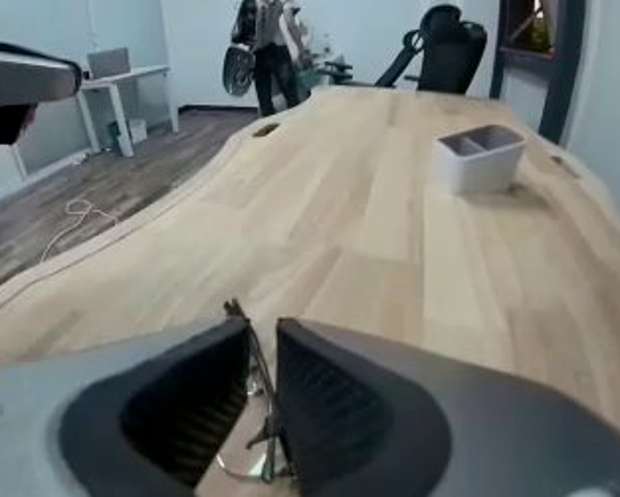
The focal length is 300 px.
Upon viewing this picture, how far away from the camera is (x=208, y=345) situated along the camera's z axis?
0.091 metres

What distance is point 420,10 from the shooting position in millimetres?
2299

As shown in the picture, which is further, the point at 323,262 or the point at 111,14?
the point at 111,14

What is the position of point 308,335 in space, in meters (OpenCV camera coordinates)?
(0.000, 0.030, 0.104)

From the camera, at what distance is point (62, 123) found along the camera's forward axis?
2133mm

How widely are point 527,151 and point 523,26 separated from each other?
1767 millimetres

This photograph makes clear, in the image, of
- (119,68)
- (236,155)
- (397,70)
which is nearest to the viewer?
(236,155)

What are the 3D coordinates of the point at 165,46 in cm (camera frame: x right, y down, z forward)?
(-191.1, -264.9, 305.4)

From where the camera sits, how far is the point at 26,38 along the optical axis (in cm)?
144.5

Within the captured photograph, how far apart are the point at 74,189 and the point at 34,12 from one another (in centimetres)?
172.6

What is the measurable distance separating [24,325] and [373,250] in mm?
380

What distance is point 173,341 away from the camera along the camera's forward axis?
8.9 cm

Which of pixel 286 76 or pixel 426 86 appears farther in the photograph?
pixel 286 76

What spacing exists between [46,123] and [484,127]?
3.289 metres

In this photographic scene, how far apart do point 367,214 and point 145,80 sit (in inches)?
142.28

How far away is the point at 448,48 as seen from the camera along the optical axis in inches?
43.07

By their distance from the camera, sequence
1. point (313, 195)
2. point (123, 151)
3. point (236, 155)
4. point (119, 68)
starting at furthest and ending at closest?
1. point (123, 151)
2. point (119, 68)
3. point (236, 155)
4. point (313, 195)

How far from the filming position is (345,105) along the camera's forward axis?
90.6cm

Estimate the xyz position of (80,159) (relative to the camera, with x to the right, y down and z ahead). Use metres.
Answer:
(-2.353, -0.809, 2.410)

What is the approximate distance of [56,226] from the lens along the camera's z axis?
5.190 feet

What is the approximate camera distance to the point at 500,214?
40.7cm

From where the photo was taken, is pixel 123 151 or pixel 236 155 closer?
pixel 236 155

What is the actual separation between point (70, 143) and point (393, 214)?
328.7 centimetres
